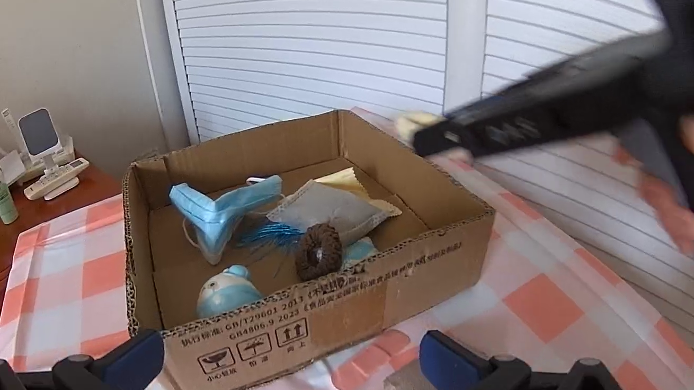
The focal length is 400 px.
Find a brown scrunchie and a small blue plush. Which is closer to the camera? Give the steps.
Brown scrunchie: pixel (320, 253), depth ≈ 30.5 cm
Small blue plush: pixel (225, 292), depth ≈ 24.3 cm
Compare the depths: 24.3 < 30.5
Answer: small blue plush
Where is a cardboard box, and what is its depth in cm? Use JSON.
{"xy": [434, 287], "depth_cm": 26.7}
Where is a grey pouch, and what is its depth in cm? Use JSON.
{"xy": [328, 210], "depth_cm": 32.6}
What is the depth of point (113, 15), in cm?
77.8
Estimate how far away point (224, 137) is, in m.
0.404
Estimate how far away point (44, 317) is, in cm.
31.1
